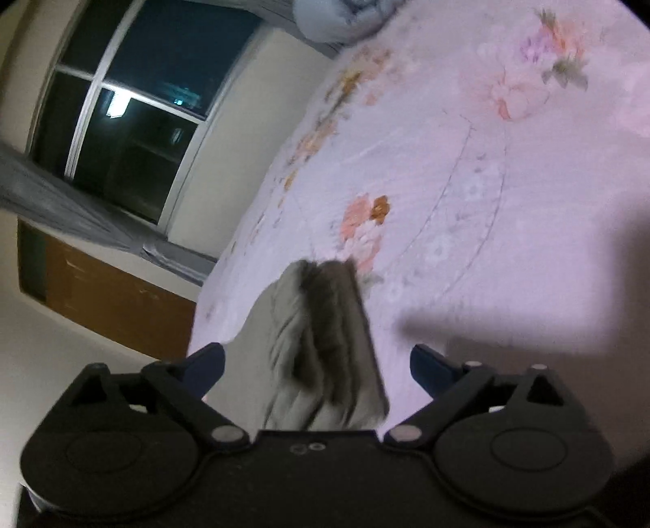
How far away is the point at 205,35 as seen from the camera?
50.00 inches

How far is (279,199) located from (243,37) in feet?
4.65

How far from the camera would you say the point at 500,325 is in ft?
0.42

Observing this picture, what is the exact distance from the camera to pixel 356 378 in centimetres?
17.5

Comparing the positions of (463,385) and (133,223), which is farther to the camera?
(133,223)

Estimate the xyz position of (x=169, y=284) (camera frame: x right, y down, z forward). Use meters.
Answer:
(-1.167, 0.059, 2.111)

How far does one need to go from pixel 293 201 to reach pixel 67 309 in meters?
2.72

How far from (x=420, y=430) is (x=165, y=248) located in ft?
7.02

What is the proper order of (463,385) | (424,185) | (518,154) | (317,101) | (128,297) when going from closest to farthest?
(463,385)
(518,154)
(424,185)
(317,101)
(128,297)

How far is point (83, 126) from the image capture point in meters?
1.37

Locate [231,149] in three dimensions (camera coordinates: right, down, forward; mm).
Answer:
(-546, -786, 1672)

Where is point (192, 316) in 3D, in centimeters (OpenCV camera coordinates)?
(-104.9, 32.0, 229.9)

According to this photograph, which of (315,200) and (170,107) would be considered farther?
(170,107)

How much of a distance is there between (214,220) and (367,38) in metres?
1.52

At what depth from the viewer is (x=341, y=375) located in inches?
6.91

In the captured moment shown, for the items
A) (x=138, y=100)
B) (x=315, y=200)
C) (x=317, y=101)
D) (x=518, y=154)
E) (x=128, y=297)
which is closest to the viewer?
(x=518, y=154)

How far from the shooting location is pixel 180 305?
223.2 centimetres

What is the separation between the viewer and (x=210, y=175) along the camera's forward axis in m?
1.75

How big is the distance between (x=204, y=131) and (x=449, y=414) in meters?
1.96

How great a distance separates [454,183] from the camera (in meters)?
0.19

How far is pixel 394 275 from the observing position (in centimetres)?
21.3

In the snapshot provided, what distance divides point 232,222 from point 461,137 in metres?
1.89

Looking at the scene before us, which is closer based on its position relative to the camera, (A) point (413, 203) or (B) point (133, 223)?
(A) point (413, 203)
